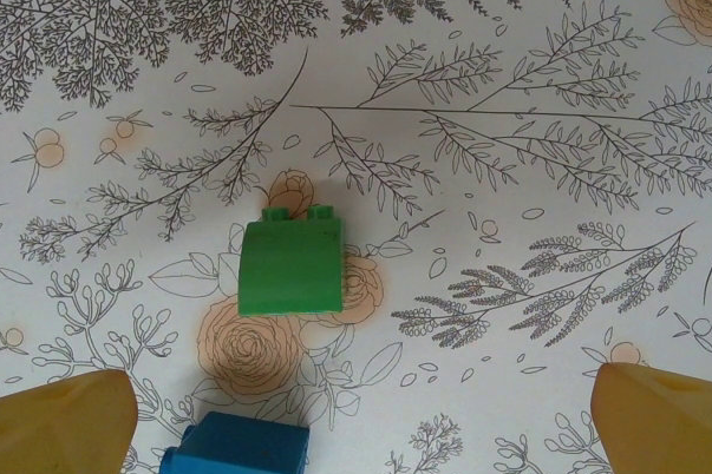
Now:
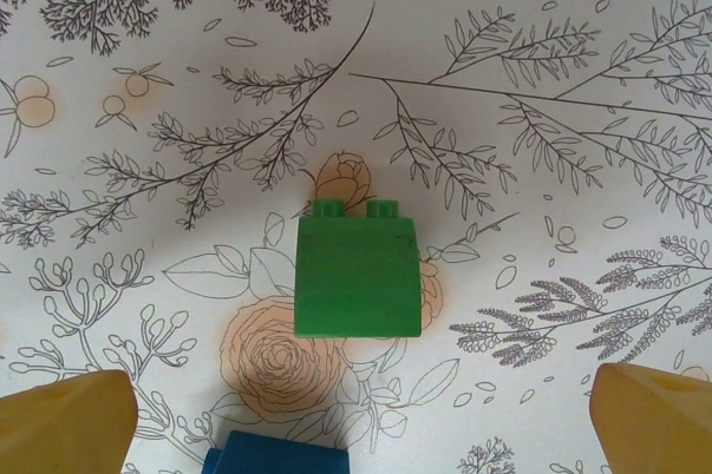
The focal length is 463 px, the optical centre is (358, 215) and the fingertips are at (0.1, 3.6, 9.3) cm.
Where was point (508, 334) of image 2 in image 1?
[444, 318]
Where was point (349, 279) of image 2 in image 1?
[282, 268]
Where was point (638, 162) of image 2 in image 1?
[548, 159]
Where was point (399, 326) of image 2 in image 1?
[324, 304]
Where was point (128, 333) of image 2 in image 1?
[123, 329]
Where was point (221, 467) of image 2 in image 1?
[192, 437]
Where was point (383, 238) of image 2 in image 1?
[312, 235]
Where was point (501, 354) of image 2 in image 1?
[439, 337]
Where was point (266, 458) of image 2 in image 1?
[234, 431]
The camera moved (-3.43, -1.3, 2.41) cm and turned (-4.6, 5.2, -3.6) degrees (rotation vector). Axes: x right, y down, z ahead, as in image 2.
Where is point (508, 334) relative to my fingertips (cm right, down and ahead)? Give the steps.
In image 1: (444, 318)
Lens distortion: small
Without the rotation = (444, 318) rotated by (4.6, -5.2, 3.6) degrees = (395, 282)
Shift in x = 395 - 508 = -113 px
Pixels from centre = 395 - 358 = 37 px
Depth = (focal length * move right - pixels from centre * move ahead) / shift = (463 * (-3.43) - 37 * 2.41) / (-113) = (-1588.09 - 89.17) / (-113) = -1677.26 / (-113) = 14.8 cm
Right of the camera = (x - centre x) * depth / focal length = (508 - 358) * 14.8 / 463 = 4.8 cm
Down from the camera = (y - centre y) * depth / focal length = (334 - 215) * 14.8 / 463 = 3.8 cm
Offset = (right, down, depth) - fingertips = (4.8, 3.8, 14.8) - (0.1, 3.6, 9.3) = (4.7, 0.2, 5.5) cm
Between the fingers? no
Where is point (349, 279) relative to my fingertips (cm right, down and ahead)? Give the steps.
In image 1: (282, 268)
Lens distortion: small
Without the rotation = (282, 268) rotated by (4.6, -5.2, 3.6) degrees = (237, 225)
Shift in x = 237 - 349 = -112 px
Pixels from centre = 237 - 358 = -121 px
Depth = (focal length * move right - pixels from centre * move ahead) / shift = (463 * (-3.43) - (-121) * 2.41) / (-112) = (-1588.09 - (-291.61)) / (-112) = -1296.48 / (-112) = 11.6 cm
Right of the camera = (x - centre x) * depth / focal length = (349 - 358) * 11.6 / 463 = -0.2 cm
Down from the camera = (y - centre y) * depth / focal length = (279 - 215) * 11.6 / 463 = 1.6 cm
Offset = (right, down, depth) - fingertips = (-0.2, 1.6, 11.6) - (0.1, 3.6, 9.3) = (-0.3, -2.0, 2.3) cm
Between the fingers? no
